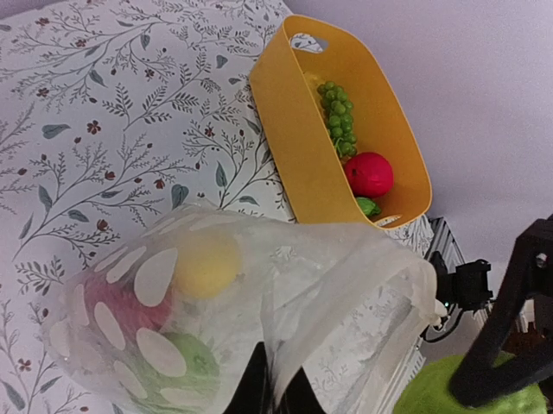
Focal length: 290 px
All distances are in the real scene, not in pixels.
Distance (the spot at (186,127), the spot at (438,235)) - 59.9cm
the spot at (486,244) camera depth - 63.3cm
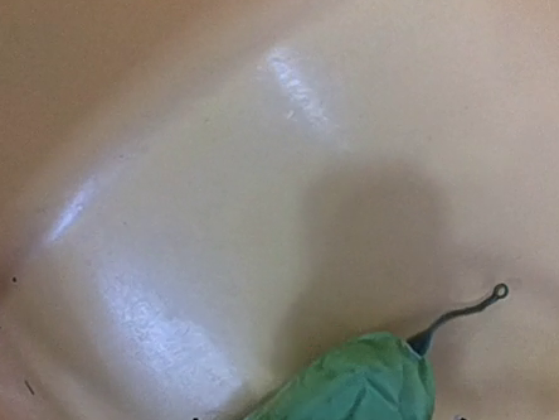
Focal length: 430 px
Distance (the spot at (163,356), the spot at (480,96)) - 11.9cm
the spot at (344,244) camera depth - 11.4cm
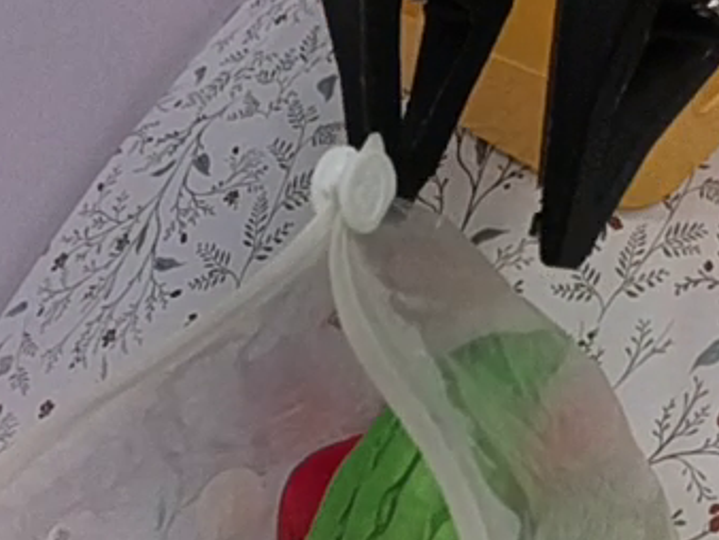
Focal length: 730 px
Distance (the spot at (296,77), the spot at (496,113)) - 25.2cm
the spot at (243,132) camera depth - 58.3cm
